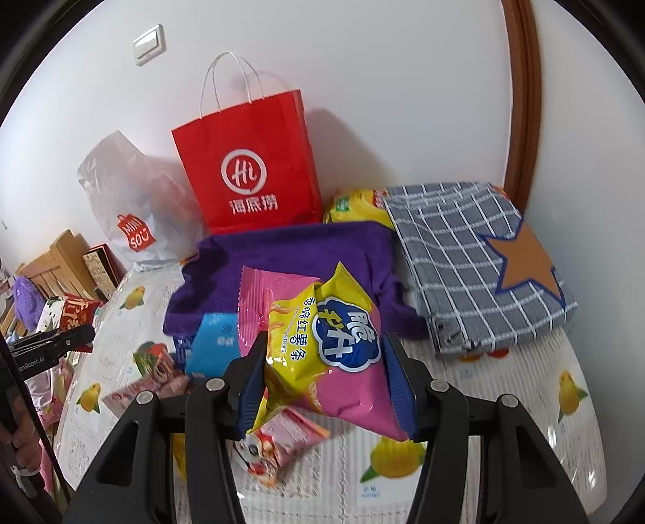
### How distant is the point at (181,370) from the pink-yellow bag at (322,343)? A rough figure will do. Write numbers in words.
two hundred seventy-six millimetres

### How far from the camera would you say the point at (451,159) is? A rough figure will do. Write numbers in words.
four hundred sixty millimetres

### Okay, the pink-yellow bag at (322,343) versus the point at (519,290): which one's closer to the camera?
the pink-yellow bag at (322,343)

### What depth would a depth sensor at the camera report for the point at (306,315)? A rough figure will do. Write numbers in words.
one hundred one millimetres

